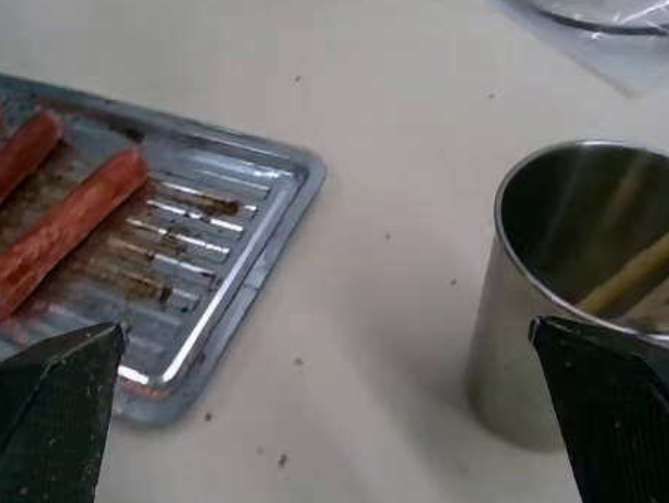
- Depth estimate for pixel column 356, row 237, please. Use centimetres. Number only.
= 25
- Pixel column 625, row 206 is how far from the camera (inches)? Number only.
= 7
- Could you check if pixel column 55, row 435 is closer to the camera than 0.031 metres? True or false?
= False.
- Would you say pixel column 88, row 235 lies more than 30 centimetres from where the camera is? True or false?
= False.
